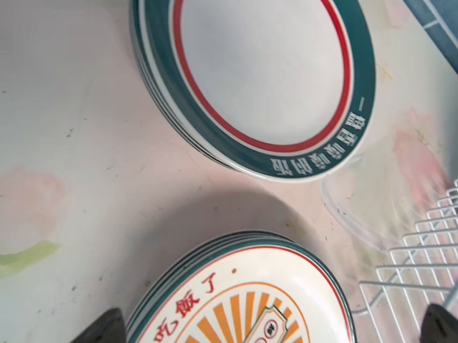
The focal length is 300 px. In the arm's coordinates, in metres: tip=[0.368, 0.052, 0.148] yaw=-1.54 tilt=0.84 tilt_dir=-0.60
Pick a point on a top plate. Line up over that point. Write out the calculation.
Top plate: at (251, 30)
Going straight down, the gripper lands at: (156, 258)
Error right in the image: about 0.068 m
Error up in the image: about 0.177 m
Image right, in the arm's axes = (cos(yaw), sin(yaw)) = (cos(-1.54), sin(-1.54)) = (0.031, -1.000)
Image up, in the arm's axes = (-sin(yaw), cos(yaw)) = (1.000, 0.031)
Move = error right * image right + error up * image up = 0.068 * (0.031, -1.000) + 0.177 * (1.000, 0.031) = (0.179, -0.063) m
Goal = tip + move = (0.368, 0.052) + (0.179, -0.063) = (0.547, -0.011) m
Length of the move = sqrt(0.179^2 + (-0.063)^2) = 0.190 m
Lined up to begin with (within 0.02 m)? 0.190 >= 0.02, so no
